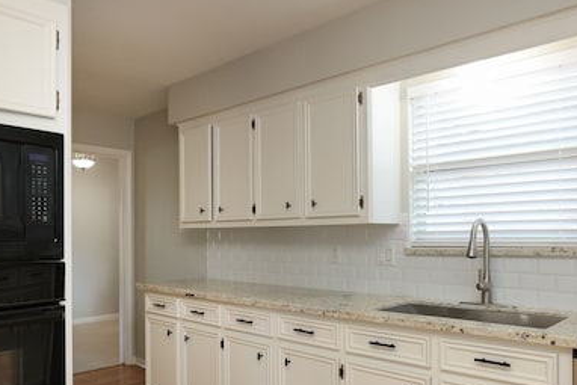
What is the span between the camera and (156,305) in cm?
357

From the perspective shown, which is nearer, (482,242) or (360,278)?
(482,242)

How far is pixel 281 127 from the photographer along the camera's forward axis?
130 inches

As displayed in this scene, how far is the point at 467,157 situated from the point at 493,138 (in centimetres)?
17

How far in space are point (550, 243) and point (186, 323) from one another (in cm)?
235

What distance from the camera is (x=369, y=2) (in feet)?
9.26

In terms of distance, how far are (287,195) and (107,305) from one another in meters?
5.45

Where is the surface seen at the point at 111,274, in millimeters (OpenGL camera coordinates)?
(-2901, -1340, -7460)

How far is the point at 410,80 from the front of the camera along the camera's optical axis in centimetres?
294

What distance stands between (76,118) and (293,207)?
2.83m

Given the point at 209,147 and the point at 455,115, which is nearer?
the point at 455,115

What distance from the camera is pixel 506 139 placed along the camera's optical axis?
2663mm

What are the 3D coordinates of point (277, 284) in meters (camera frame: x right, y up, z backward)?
(-0.09, -0.73, -3.65)

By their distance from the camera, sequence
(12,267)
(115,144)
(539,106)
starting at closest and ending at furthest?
1. (12,267)
2. (539,106)
3. (115,144)

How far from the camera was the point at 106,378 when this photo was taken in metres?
4.43

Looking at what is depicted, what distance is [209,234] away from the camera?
435cm

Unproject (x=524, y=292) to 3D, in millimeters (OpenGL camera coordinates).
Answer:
(1206, -517, -2424)

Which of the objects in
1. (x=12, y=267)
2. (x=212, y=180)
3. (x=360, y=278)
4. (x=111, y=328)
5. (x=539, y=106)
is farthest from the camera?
(x=111, y=328)

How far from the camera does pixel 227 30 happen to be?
125 inches

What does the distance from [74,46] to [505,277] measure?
10.2 feet

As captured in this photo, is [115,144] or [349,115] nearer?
[349,115]

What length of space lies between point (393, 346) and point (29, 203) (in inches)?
67.3

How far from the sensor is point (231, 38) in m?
3.29
